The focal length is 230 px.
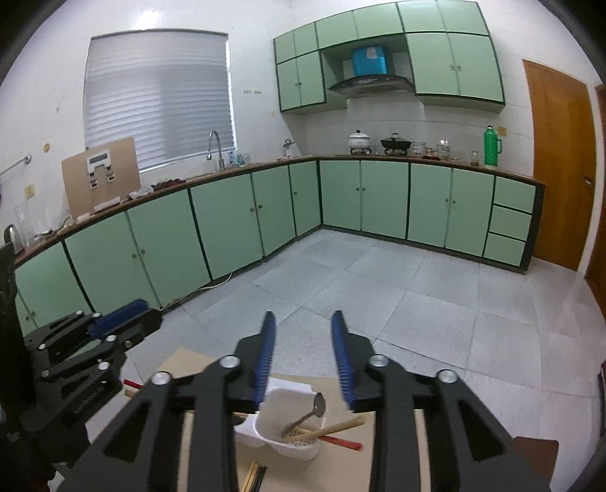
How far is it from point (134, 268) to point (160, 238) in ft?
0.831

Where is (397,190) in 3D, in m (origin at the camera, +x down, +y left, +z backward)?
(-0.581, -0.820, -1.841)

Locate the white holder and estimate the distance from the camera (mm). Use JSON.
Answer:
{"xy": [288, 390], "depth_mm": 241}

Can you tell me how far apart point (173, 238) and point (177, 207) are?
0.197 meters

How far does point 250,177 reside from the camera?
1628mm

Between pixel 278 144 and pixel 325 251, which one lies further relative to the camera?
pixel 278 144

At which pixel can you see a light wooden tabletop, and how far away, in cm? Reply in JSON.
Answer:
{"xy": [178, 363], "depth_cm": 41.3}

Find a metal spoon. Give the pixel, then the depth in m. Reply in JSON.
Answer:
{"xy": [316, 411], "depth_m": 0.212}

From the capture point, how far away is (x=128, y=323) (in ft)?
0.415

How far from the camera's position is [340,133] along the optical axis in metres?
2.464

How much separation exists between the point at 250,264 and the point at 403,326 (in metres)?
1.309

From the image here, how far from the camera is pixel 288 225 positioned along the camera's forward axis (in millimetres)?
2098

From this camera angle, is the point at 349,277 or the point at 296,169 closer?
the point at 349,277

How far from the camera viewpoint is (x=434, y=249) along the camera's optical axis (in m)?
1.824

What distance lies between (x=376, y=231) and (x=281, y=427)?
210.8cm

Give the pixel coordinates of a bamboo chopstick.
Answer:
[335, 428]

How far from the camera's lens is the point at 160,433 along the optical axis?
44 millimetres

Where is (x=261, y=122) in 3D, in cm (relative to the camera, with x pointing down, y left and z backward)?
(-148.1, 45.4, -219.5)

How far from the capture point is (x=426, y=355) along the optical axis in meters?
0.919

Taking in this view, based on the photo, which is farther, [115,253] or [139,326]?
[115,253]

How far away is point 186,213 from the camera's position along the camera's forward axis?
1338 millimetres
